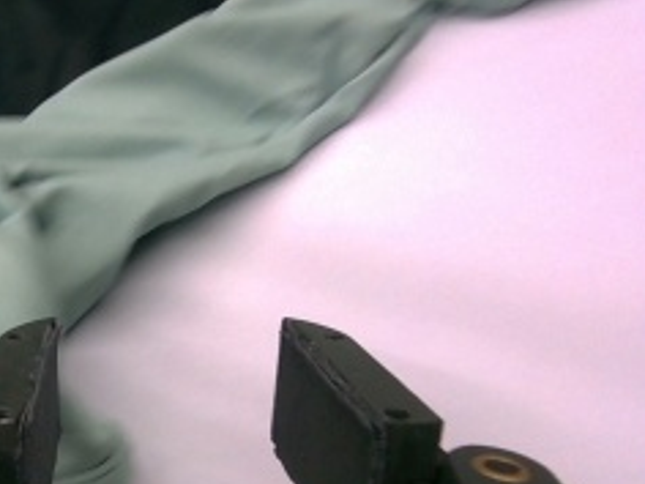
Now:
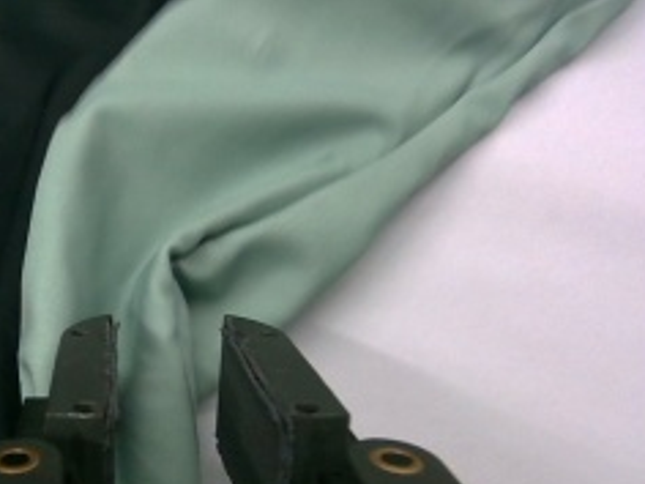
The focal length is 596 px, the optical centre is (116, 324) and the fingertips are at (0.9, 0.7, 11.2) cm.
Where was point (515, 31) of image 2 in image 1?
[293, 103]
